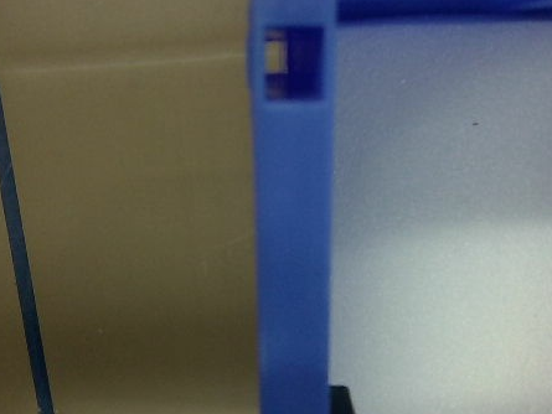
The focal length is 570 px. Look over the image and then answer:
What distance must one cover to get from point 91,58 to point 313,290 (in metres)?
0.280

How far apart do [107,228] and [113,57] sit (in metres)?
0.102

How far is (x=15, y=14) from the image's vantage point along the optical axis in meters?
0.329

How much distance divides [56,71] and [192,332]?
0.583ft

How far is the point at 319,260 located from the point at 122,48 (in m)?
0.273

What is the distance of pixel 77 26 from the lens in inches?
12.92

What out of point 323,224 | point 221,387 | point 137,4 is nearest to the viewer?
point 323,224

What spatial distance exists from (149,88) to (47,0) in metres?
0.075

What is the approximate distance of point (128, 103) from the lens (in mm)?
335

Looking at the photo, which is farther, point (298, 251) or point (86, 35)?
point (86, 35)

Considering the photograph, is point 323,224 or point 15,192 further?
point 15,192

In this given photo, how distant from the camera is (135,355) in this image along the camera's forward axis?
366mm

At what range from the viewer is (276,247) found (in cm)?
9.2

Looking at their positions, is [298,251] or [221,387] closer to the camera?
[298,251]

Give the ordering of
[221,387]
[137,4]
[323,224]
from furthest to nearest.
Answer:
[221,387], [137,4], [323,224]

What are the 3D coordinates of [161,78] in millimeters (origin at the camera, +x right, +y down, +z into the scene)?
(-66, -74, 331)

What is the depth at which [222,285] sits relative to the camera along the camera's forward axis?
13.93 inches

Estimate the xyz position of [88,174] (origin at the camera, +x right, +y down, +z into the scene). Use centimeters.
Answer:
(-11.3, -2.0, 34.4)

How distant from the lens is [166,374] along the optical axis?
0.368 metres

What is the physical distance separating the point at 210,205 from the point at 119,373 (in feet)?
0.421

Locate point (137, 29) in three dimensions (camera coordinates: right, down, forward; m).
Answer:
(-0.079, -0.101, 0.326)

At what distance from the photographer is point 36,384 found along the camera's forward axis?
0.375 meters

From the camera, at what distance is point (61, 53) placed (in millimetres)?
332
